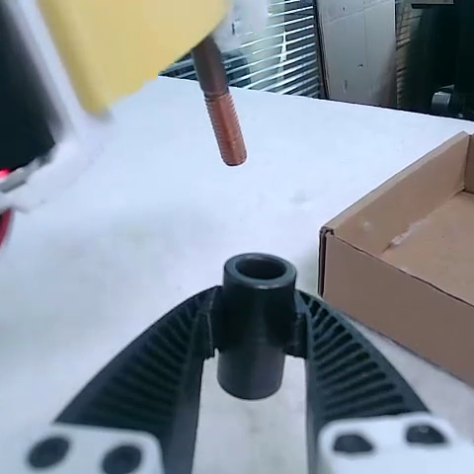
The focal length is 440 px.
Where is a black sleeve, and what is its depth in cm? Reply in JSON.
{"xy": [254, 317], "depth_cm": 12.2}
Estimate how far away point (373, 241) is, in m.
0.228
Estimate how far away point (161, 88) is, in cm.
59.8
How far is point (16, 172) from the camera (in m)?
0.096
